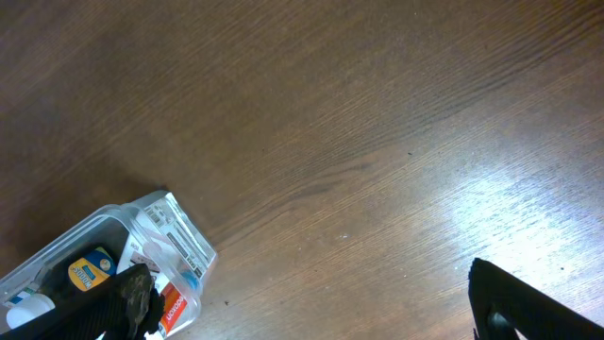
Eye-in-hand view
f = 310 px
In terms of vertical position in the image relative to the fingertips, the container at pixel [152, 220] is further up.
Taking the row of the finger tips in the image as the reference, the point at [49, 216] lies above it.
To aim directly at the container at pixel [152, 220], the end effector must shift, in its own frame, down.
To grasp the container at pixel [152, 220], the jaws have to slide left.
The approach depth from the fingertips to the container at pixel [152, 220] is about 17.6 centimetres.
